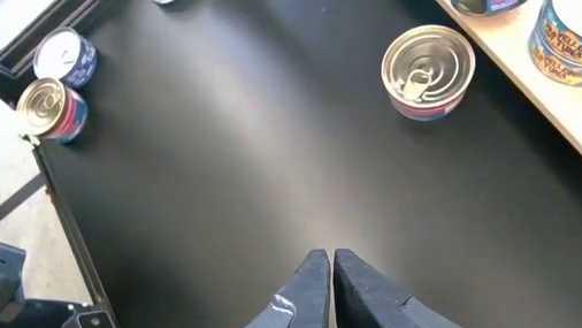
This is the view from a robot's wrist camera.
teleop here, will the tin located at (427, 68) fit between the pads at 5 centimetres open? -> No.
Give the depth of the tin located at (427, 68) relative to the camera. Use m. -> 0.361 metres.
